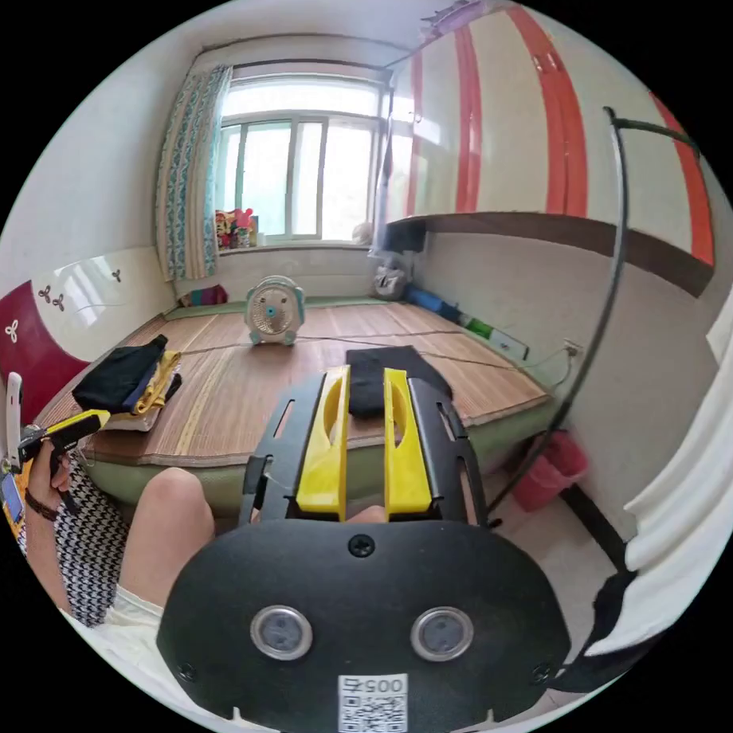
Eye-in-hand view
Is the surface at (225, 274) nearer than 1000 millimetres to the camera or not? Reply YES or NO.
NO.
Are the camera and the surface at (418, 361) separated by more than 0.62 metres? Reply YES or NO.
YES.
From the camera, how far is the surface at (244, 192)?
Approx. 161.2 centimetres.
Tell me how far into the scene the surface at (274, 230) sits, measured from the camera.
Approx. 189.7 centimetres.
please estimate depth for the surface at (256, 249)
Approx. 173.8 centimetres.
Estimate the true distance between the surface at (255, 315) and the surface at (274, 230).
Approx. 145.0 centimetres.
